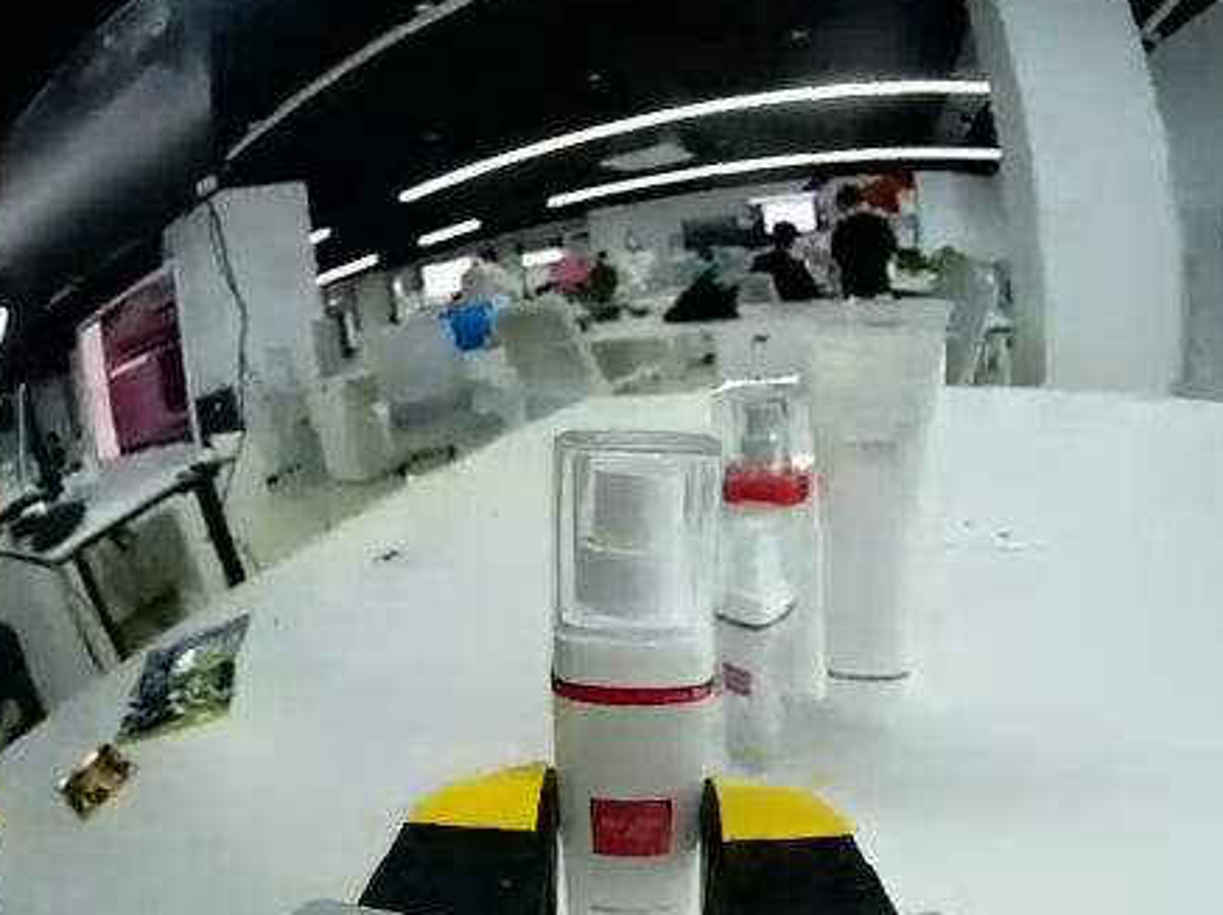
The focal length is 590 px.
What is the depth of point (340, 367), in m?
3.503
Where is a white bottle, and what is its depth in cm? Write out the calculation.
Location: (633, 709)
Opposite edges: (555, 696), (712, 696)
Apparent span = 712 - 555 = 157 px
Physical span ≈ 2.6 cm
Distance from the camera = focal length · physical span / apparent span = 590 · 2.6 / 157 = 9.8 cm
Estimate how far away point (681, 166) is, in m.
4.626
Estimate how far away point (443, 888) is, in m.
0.064
